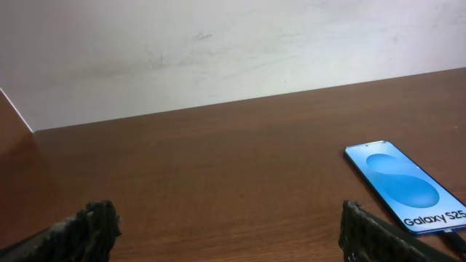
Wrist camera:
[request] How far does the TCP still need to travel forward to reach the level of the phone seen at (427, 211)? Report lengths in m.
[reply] 0.125 m.
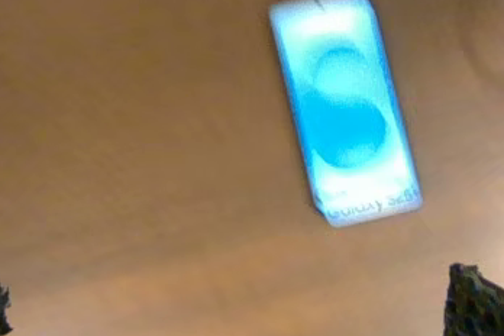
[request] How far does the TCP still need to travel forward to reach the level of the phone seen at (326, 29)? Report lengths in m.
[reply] 0.275 m.
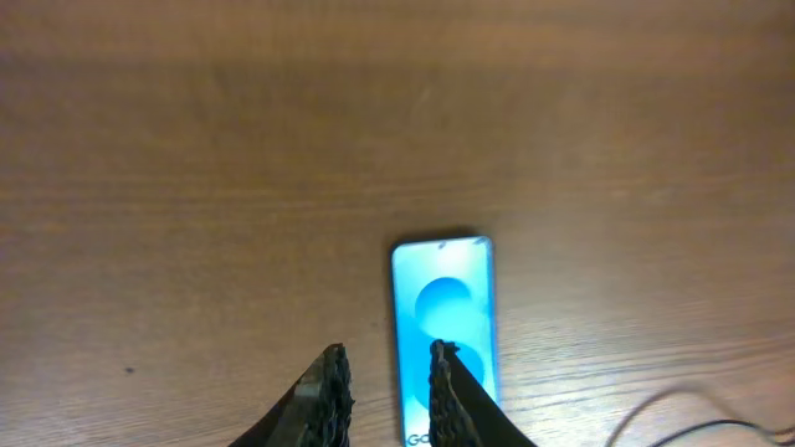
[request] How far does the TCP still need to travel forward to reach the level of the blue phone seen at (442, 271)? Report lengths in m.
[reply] 0.172 m.
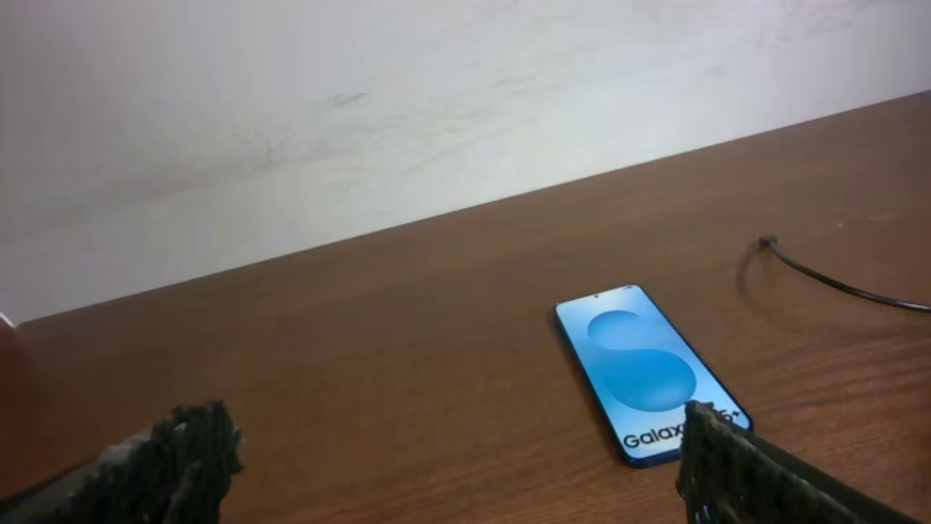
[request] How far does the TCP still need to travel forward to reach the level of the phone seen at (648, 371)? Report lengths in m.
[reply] 0.178 m.
